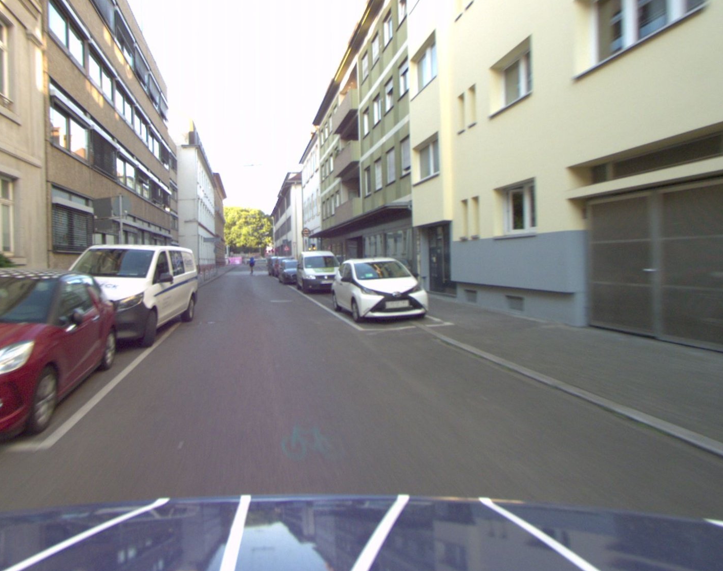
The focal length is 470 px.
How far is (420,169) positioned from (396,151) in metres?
3.21

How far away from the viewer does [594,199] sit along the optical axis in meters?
8.93

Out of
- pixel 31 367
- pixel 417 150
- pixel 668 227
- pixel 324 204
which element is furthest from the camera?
pixel 324 204

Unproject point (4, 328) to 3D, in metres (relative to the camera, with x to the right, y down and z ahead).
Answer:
(-3.45, 0.43, 3.84)

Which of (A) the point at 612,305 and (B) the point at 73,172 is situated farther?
(B) the point at 73,172

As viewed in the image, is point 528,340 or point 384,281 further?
point 384,281

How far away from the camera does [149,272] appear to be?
8.10 meters

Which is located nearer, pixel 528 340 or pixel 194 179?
pixel 528 340

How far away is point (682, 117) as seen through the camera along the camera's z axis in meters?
7.31

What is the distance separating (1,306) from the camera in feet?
13.4

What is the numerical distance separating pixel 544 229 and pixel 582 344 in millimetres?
2473

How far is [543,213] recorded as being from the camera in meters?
10.3

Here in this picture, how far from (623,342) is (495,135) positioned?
5.35m

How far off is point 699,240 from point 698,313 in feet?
3.26

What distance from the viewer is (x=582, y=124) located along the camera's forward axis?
9.12 m

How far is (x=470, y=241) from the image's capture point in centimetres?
1334

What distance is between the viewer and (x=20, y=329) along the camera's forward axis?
3.93m

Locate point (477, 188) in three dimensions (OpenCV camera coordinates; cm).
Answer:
(271, -249, 1280)

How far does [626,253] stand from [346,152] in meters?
19.2

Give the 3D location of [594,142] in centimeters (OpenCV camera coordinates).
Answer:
(366, -241, 889)

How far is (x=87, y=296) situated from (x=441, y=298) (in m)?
11.7

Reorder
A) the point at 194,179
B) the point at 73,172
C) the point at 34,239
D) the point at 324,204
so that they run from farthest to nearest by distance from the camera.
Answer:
1. the point at 194,179
2. the point at 324,204
3. the point at 73,172
4. the point at 34,239

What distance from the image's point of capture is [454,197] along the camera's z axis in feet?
46.4
